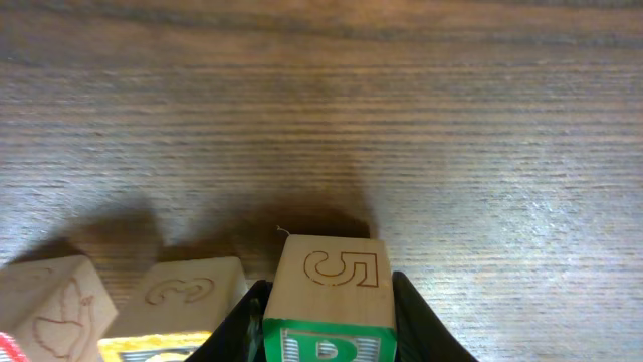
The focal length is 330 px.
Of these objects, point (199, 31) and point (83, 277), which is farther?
point (83, 277)

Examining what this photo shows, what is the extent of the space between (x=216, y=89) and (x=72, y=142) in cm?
4.4

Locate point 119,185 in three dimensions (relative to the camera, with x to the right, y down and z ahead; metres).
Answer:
(-0.060, 0.001, 0.096)

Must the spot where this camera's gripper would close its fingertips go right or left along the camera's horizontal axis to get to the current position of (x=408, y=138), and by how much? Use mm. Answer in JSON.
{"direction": "right", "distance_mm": 25}

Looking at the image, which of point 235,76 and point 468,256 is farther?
point 468,256

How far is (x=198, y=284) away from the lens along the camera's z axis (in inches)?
3.62

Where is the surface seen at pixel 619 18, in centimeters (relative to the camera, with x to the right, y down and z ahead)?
(7.3, -4.0, 7.9)

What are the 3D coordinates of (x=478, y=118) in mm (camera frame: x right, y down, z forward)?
(43, -17, 89)

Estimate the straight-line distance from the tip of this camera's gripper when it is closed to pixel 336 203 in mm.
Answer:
28

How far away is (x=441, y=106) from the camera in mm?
87

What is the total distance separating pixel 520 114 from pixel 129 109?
4.18 inches

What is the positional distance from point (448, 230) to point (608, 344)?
8.4 cm

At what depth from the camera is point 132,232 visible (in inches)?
4.00

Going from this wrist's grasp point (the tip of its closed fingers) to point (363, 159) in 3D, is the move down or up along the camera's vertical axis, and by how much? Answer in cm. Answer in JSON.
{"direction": "up", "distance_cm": 4.0}

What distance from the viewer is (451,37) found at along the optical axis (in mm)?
81

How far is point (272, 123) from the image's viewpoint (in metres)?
0.089

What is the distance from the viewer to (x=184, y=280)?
0.094 metres

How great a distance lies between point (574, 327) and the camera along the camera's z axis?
118 mm

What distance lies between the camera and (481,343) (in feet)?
0.397

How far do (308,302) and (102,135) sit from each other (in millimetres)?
72

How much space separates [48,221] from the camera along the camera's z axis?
0.100 metres

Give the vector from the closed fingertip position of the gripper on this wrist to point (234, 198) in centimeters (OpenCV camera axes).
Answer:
(-2.5, -2.9, 0.2)

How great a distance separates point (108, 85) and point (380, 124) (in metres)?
0.073

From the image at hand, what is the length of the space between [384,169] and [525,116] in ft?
0.134

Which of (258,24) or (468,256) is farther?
(468,256)
